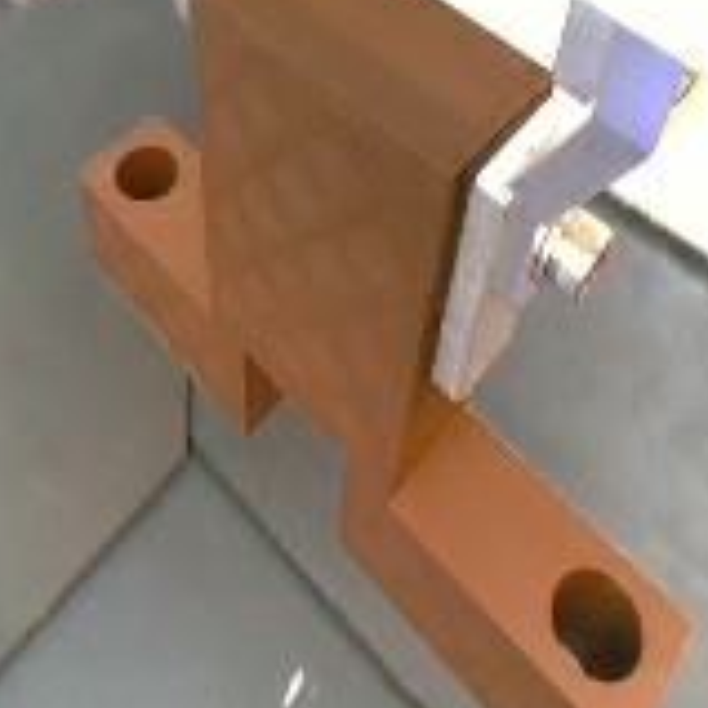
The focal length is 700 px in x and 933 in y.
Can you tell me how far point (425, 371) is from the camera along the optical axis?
0.462ft

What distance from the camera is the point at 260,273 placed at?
0.16 metres

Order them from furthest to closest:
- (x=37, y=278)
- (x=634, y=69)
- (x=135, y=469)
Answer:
1. (x=135, y=469)
2. (x=37, y=278)
3. (x=634, y=69)

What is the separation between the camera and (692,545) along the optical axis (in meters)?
0.31

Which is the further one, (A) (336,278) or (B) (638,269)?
(B) (638,269)

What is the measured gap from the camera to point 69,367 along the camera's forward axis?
36.5cm

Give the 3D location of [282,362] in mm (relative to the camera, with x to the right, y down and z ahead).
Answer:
(-18, 2, 170)

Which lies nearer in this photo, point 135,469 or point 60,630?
point 60,630

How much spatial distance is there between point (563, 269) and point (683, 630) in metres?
0.08

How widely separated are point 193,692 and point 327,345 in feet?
0.83

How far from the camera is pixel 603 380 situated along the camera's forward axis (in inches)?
12.93

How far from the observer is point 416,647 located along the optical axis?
36.1 cm

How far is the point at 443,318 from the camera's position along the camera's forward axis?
0.13 metres

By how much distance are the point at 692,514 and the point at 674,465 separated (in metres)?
0.02

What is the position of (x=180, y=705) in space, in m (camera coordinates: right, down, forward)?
(-0.089, 0.136, 0.349)

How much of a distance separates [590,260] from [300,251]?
0.06 m

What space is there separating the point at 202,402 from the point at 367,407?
277 mm

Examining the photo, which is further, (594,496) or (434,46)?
(594,496)

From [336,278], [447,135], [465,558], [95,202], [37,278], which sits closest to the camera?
[447,135]

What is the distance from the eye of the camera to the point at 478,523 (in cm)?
16.6

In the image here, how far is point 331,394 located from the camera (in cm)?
16.1

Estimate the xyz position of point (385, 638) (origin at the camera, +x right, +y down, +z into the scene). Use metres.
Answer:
(0.016, 0.112, 0.365)

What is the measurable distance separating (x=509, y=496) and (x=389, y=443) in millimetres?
37
